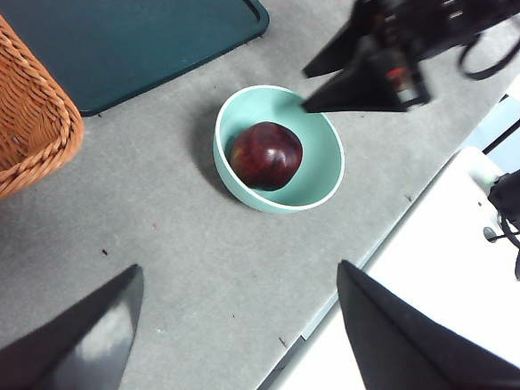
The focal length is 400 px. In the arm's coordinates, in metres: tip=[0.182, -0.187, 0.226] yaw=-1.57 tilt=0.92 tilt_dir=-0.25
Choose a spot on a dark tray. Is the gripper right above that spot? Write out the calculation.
Dark tray: at (120, 25)
Going straight down, the gripper lands at: (156, 355)
Offset right in the picture ≈ -0.067 m
Offset up in the picture ≈ 0.292 m
Picture right, in the arm's axes = (cos(yaw), sin(yaw)) = (cos(-1.57), sin(-1.57)) = (0.001, -1.000)
Picture up, in the arm's axes = (-sin(yaw), cos(yaw)) = (1.000, 0.001)
Move = offset right × picture right + offset up × picture up = -0.067 × (0.001, -1.000) + 0.292 × (1.000, 0.001) = (0.292, 0.067) m
Goal = tip + move = (0.182, -0.187) + (0.292, 0.067) = (0.474, -0.120) m
Length of the move = √(0.292² + 0.067²) = 0.300 m
Lined up (within 0.02 m)? 0.300 ≥ 0.02, so no
